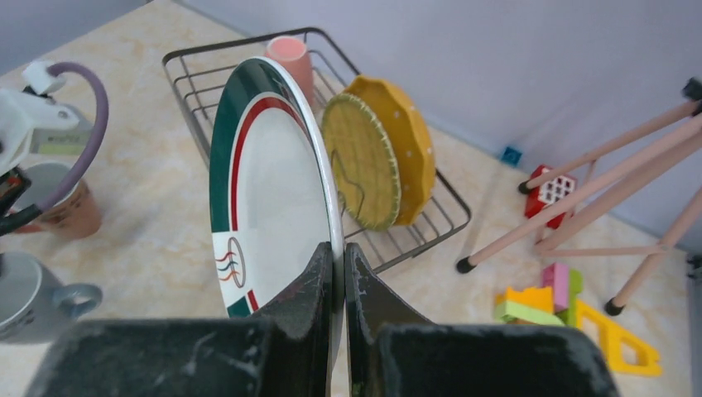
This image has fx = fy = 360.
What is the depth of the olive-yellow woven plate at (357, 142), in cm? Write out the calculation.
True size ≈ 17.1 cm
Edge pixels: (343, 94), (382, 229)
Size in pixels = √((382 - 343)² + (229 - 94)²) = 141 px
Depth = focal length · true size / size in pixels = 360 · 17.1 / 141 = 43.7 cm
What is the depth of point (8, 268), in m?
0.30
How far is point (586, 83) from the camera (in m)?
0.52
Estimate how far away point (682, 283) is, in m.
0.56
